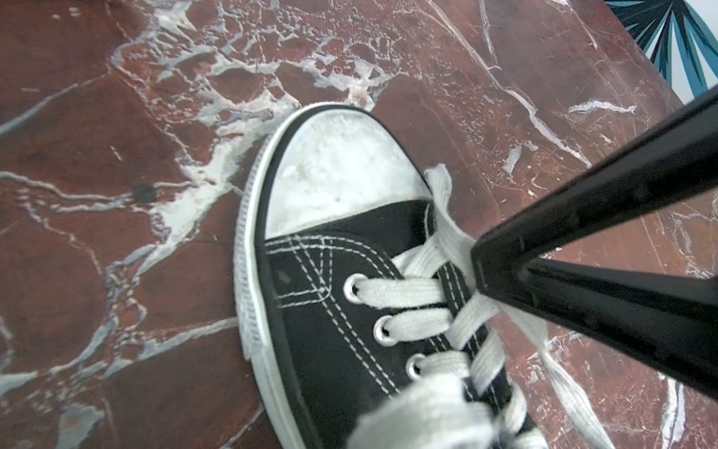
The distance between the lens and the sneaker seen at (x=317, y=315) is 12 cm.
Of the spot at pixel (x=17, y=421) and the spot at pixel (x=390, y=63), the one in front from the camera's view is the spot at pixel (x=17, y=421).
In this photo, of the spot at pixel (x=690, y=420) and the spot at pixel (x=515, y=413), the one closer to the camera is the spot at pixel (x=515, y=413).
The spot at pixel (x=27, y=334) lies at roughly 12 cm from the camera.
The estimated depth of the spot at pixel (x=465, y=3) from the camera is 32 cm.
From the viewpoint of this photo, the spot at pixel (x=542, y=19) is 36 cm away.
